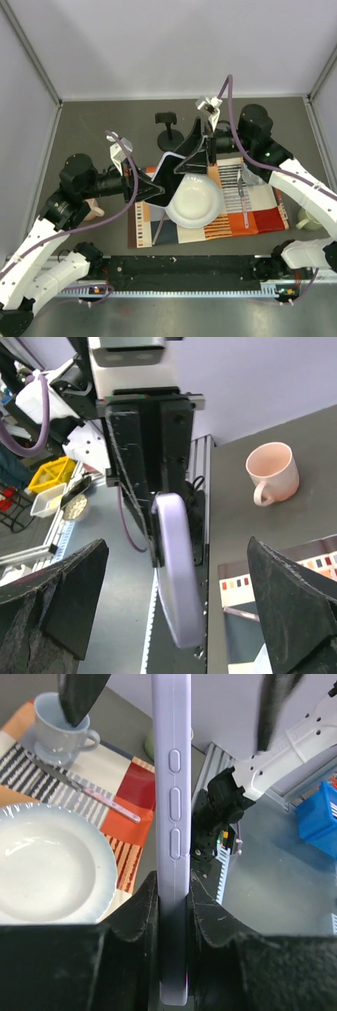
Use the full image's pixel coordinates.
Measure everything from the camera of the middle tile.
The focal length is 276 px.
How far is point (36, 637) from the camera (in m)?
0.076
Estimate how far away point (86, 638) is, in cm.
11.6
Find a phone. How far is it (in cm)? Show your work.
Pixel: (177, 569)
Opposite edges: (162, 494), (188, 648)
Size in the image = √((188 - 162)² + (648 - 494)²) = 156 px
Actual size ≈ 7.0 cm
Depth = focal length · actual size / size in the image = 276 · 7.0 / 156 = 12.4 cm
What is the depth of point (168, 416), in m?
0.187
